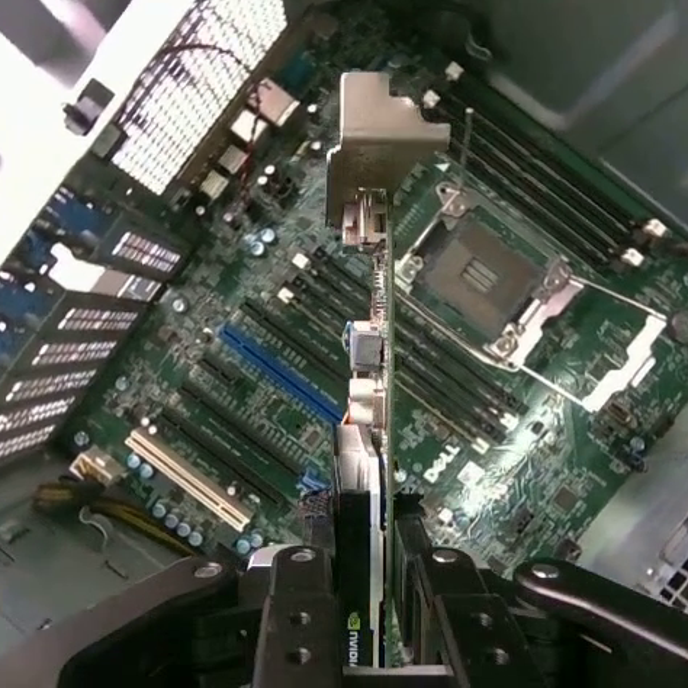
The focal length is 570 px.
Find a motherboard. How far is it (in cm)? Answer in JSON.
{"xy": [526, 260], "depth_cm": 33.2}
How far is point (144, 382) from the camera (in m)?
0.34
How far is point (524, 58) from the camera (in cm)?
29.7
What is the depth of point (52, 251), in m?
0.23
